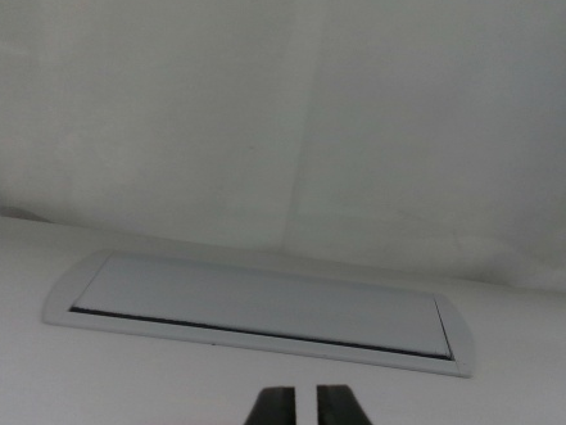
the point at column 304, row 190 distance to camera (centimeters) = 54.5
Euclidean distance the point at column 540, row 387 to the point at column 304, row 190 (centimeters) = 26.0
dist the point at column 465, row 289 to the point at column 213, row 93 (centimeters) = 29.2
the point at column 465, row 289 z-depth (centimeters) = 53.8
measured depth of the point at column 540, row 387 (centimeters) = 41.9
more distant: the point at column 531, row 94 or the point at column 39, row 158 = point at column 39, row 158
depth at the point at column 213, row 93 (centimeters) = 51.1
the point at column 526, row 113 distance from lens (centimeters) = 49.0
